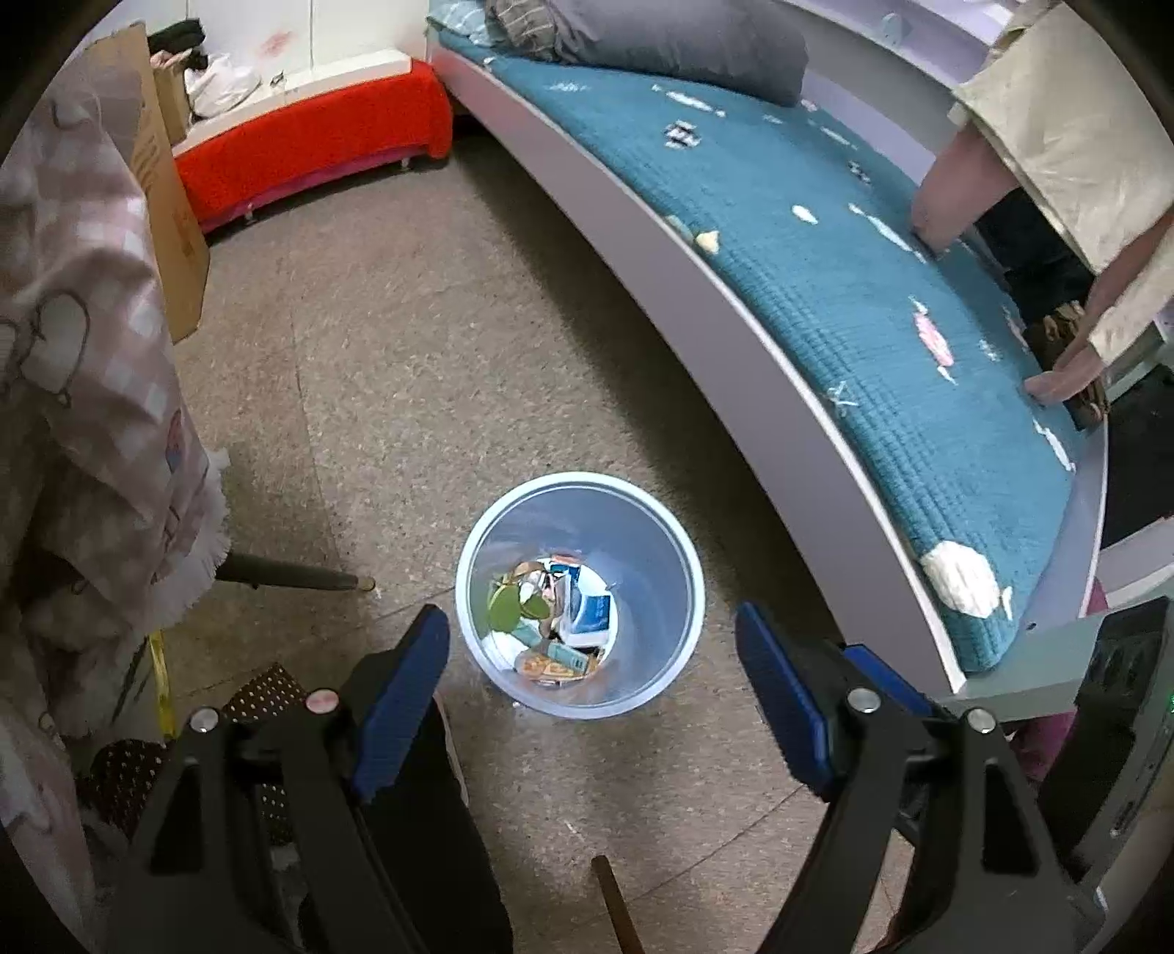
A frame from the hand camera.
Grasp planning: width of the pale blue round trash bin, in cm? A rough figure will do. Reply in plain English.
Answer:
Somewhere near 25 centimetres.
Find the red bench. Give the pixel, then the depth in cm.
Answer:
x=308, y=155, 77 centimetres
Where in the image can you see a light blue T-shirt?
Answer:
This photo doesn't show any light blue T-shirt.
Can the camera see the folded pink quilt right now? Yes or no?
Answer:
No.
